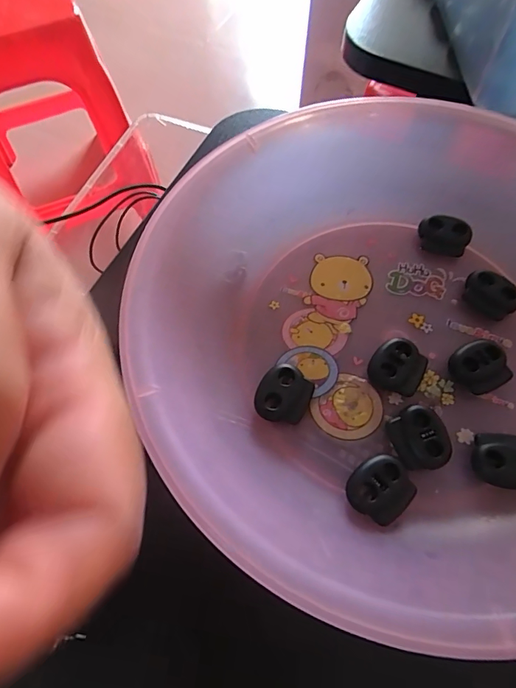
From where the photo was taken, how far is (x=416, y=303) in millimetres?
181

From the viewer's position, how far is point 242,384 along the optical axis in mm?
165

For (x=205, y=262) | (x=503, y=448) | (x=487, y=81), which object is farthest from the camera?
(x=487, y=81)

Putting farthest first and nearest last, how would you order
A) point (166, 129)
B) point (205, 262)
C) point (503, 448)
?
point (166, 129) → point (205, 262) → point (503, 448)

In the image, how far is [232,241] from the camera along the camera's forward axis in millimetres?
188

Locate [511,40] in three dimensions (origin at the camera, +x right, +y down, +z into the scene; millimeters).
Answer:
(114, -137, 202)

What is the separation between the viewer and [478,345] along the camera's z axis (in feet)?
0.547

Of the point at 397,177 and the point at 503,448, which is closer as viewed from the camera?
the point at 503,448

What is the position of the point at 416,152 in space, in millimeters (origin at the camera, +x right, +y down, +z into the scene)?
(69, -83, 194)

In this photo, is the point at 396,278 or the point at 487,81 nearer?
the point at 396,278

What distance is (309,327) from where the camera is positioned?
0.178m

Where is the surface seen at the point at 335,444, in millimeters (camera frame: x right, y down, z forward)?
(27, 36, 158)

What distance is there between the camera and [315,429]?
16.0 centimetres

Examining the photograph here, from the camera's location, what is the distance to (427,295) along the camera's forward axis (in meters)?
0.184

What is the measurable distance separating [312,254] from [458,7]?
0.194 m

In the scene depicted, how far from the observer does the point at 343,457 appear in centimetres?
15.6

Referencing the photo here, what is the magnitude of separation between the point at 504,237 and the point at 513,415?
7.7 cm

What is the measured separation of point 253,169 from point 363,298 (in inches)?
2.70

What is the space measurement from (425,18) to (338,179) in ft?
0.569

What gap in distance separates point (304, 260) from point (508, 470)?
0.111 m

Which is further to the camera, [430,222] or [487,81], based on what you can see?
[487,81]

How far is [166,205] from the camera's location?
15.8 cm

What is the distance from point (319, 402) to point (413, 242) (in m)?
0.088
